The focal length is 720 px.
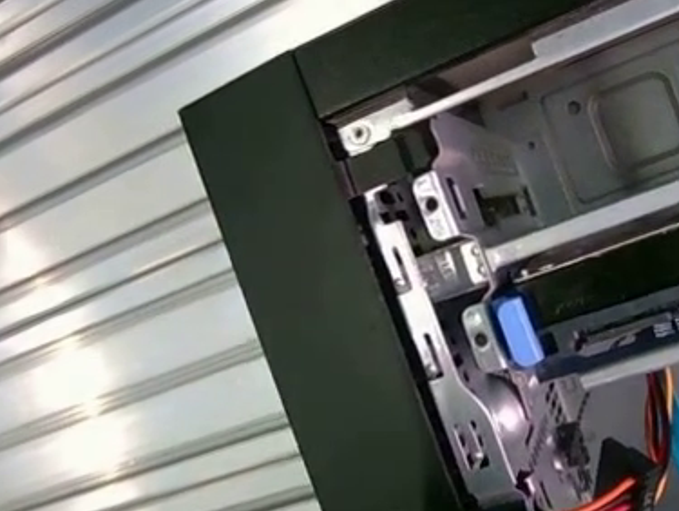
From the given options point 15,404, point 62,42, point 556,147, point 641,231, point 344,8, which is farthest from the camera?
point 15,404

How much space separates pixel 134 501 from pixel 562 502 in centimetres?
25.9

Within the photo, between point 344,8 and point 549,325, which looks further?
point 344,8

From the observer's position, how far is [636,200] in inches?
6.42

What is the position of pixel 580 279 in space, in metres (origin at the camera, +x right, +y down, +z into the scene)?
(0.059, 0.006, 0.170)

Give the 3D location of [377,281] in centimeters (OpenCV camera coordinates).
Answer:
(0.9, 0.6, 17.0)

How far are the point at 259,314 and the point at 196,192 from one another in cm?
21.9

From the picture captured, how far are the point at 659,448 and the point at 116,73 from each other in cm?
33.1

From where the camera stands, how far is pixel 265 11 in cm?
36.3

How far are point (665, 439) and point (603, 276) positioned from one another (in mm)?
56

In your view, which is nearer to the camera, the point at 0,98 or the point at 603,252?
the point at 603,252

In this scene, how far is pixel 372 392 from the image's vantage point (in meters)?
0.173

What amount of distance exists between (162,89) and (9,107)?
101mm

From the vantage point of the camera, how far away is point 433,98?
0.564 ft

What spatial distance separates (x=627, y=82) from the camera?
0.298m

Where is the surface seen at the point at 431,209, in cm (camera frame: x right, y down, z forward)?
(2.3, -1.2, 17.7)

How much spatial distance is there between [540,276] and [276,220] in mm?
67

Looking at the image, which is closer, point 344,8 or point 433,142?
point 433,142

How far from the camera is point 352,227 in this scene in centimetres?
17.1

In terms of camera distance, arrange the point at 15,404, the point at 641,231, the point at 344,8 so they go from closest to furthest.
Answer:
the point at 641,231, the point at 344,8, the point at 15,404

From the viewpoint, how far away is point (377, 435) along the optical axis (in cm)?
17.3

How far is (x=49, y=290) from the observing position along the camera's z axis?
0.428m

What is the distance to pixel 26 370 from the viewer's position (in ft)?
1.440
